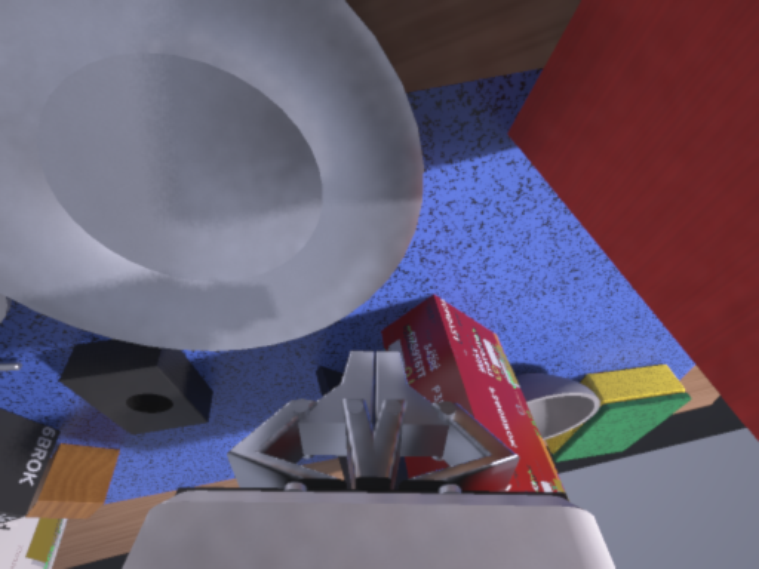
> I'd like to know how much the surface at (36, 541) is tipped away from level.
approx. 89°
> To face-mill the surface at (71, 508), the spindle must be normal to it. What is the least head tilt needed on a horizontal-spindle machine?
approx. 89°
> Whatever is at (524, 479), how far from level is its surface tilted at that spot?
approx. 90°
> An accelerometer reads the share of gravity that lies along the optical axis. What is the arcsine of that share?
approx. 42°
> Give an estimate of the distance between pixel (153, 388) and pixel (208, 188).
approx. 11.0 cm
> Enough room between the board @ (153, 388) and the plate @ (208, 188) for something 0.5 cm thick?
yes
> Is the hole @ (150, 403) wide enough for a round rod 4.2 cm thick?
no
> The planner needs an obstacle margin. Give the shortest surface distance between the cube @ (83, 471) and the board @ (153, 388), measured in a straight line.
approx. 7.1 cm
